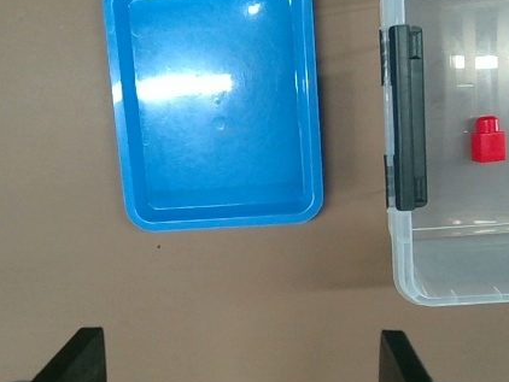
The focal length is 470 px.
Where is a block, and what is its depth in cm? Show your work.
Position in the image: (486, 140)
Opposite edges: (488, 116), (488, 163)
Span in the image = 163 − 116 = 47 px
Actual span ≈ 6.0 cm
Depth = focal length × actual span / span in the image = 470 × 6.0 / 47 = 60.0 cm
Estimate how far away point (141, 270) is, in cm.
66.1
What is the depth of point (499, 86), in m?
0.606
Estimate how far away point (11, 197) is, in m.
0.653
